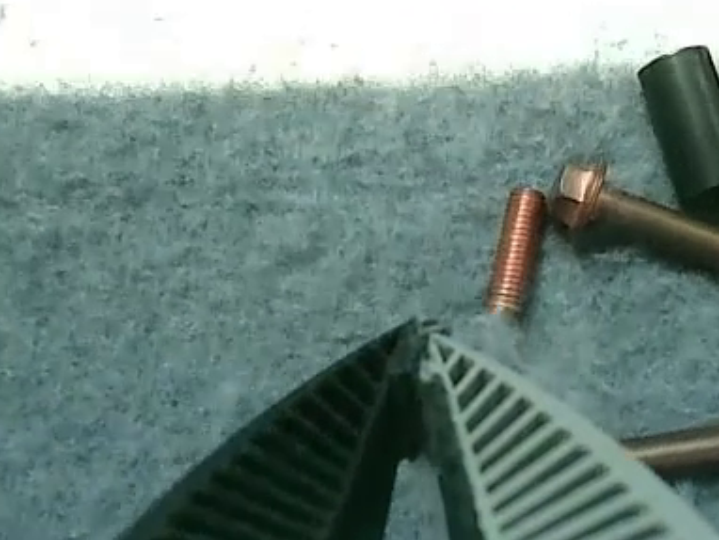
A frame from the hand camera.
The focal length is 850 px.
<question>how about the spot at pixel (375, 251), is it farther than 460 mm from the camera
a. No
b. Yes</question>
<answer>a</answer>
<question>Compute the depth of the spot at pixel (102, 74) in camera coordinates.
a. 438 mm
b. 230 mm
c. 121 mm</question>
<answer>b</answer>
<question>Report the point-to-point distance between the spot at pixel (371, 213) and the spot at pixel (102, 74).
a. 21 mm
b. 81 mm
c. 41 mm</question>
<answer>b</answer>
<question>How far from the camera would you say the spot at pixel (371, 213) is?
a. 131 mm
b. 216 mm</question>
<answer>b</answer>
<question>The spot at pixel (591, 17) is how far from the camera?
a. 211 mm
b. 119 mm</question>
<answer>a</answer>
